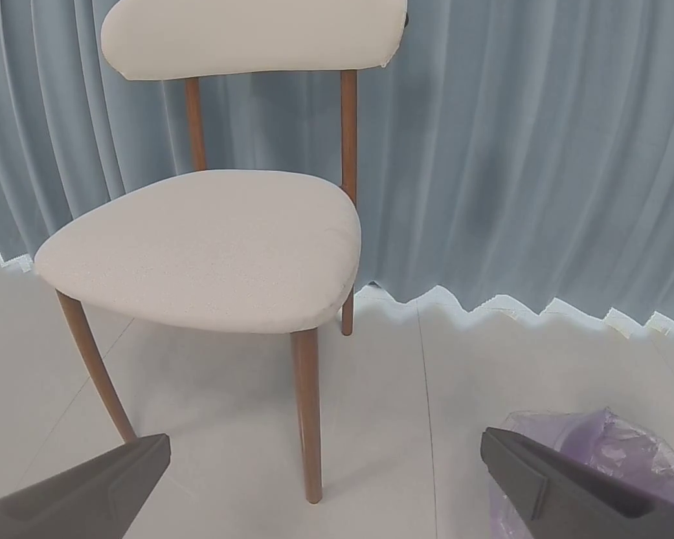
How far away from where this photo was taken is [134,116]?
655mm

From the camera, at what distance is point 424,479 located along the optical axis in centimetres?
53.9

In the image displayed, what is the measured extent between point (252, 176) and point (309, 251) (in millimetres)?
267

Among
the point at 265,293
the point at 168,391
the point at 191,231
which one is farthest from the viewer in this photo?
the point at 168,391

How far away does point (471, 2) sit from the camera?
0.516 metres

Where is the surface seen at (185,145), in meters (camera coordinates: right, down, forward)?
(-0.332, -0.277, 0.674)

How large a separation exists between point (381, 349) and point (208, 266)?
578 mm

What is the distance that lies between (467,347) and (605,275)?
472 mm

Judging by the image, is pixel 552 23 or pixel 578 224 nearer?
pixel 552 23

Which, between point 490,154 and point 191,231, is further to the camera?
point 490,154

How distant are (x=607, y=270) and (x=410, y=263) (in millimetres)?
588

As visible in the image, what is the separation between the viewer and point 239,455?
561mm

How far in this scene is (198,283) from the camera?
29.0 centimetres

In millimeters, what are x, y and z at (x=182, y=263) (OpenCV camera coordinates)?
(-154, -7, 316)

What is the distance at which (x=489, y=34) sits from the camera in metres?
0.556

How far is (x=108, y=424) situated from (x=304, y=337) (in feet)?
1.889

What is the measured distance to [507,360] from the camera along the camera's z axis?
2.574 feet

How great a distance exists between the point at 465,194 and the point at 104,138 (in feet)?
2.934

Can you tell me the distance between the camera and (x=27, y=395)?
1.910ft

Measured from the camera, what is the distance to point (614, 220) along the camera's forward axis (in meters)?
0.745

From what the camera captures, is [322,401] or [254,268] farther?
[322,401]

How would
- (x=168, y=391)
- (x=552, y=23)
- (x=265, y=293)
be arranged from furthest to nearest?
(x=168, y=391), (x=552, y=23), (x=265, y=293)

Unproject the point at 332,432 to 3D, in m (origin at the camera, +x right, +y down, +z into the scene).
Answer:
(-0.007, 0.319, 0.617)
